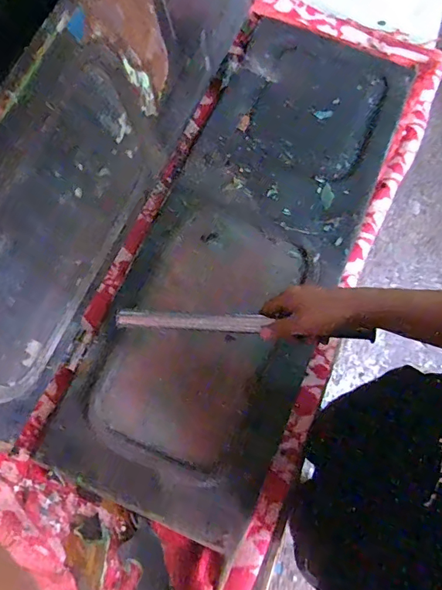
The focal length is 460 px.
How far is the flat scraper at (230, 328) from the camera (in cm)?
59.1
